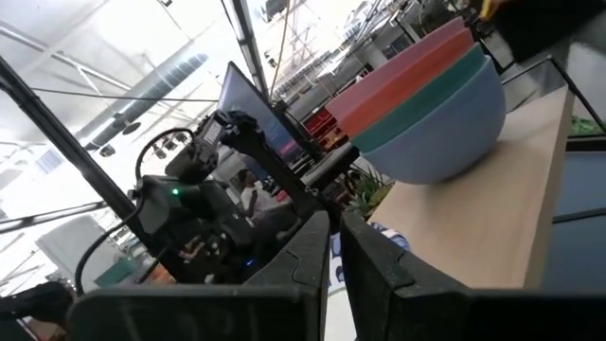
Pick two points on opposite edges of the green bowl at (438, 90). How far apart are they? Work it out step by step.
Physical span ≈ 2.0 cm
Edges: (415, 93), (430, 112)
Span in pixels = √((430 − 415)² + (112 − 93)²) = 24 px
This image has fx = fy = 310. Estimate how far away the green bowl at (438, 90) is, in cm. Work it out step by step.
Distance from the camera = focal length × physical span / span in pixels = 310 × 2.0 / 24 = 25.8 cm
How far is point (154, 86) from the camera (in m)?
3.393
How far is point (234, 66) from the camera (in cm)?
119.8
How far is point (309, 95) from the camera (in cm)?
425.6
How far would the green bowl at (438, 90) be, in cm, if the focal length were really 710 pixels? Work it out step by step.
Distance from the camera = focal length × physical span / span in pixels = 710 × 2.0 / 24 = 59.2 cm
